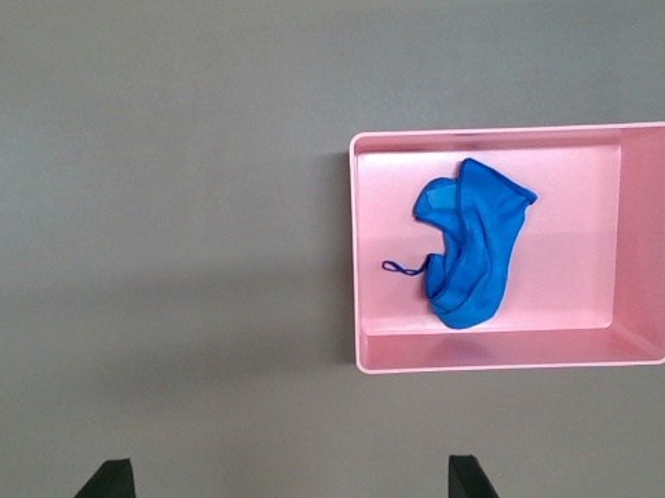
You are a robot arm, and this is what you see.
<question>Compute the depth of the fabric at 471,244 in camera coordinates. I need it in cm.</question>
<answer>60.2cm, roughly.</answer>
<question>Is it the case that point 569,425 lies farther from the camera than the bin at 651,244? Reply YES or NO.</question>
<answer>YES</answer>
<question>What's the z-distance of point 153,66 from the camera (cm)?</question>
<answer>Around 60.7cm.</answer>
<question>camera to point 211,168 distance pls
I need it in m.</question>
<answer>Around 0.621m.</answer>
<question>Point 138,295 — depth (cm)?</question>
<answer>The depth is 64.0cm.</answer>
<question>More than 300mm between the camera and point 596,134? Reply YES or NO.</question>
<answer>YES</answer>
